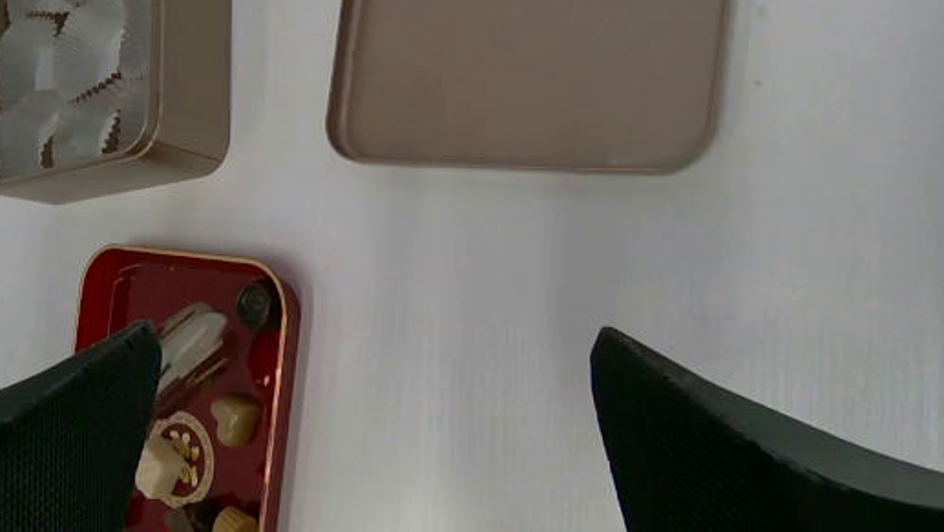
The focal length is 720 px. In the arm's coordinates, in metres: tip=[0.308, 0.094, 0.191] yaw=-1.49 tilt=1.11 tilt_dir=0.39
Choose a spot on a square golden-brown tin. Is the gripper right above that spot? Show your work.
Square golden-brown tin: pixel (190, 19)
Where the gripper would land: (605, 354)
Offset right in the image: about -0.214 m
Offset up in the image: about 0.188 m
Image right, in the arm's axes = (cos(yaw), sin(yaw)) = (cos(-1.49), sin(-1.49)) = (0.081, -0.997)
Image up, in the arm's axes = (-sin(yaw), cos(yaw)) = (0.997, 0.081)
Move = offset right * image right + offset up * image up = -0.214 * (0.081, -0.997) + 0.188 * (0.997, 0.081) = (0.170, 0.229) m
New position = tip + move = (0.308, 0.094) + (0.170, 0.229) = (0.478, 0.323) m
Distance to move = sqrt(0.170^2 + 0.229^2) = 0.285 m
Lined up (within 0.02 m)? 0.285 >= 0.02, so no
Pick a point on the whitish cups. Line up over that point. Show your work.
Whitish cups: pixel (73, 57)
Where the gripper would land: (605, 354)
Offset right in the image: about -0.324 m
Offset up in the image: about 0.192 m
Image right, in the arm's axes = (cos(yaw), sin(yaw)) = (cos(-1.49), sin(-1.49)) = (0.081, -0.997)
Image up, in the arm's axes = (-sin(yaw), cos(yaw)) = (0.997, 0.081)
Move = offset right * image right + offset up * image up = -0.324 * (0.081, -0.997) + 0.192 * (0.997, 0.081) = (0.165, 0.339) m
New position = tip + move = (0.308, 0.094) + (0.165, 0.339) = (0.473, 0.433) m
Distance to move = sqrt(0.165^2 + 0.339^2) = 0.377 m
Lined up before the move (within 0.02 m)? 0.377 >= 0.02, so no
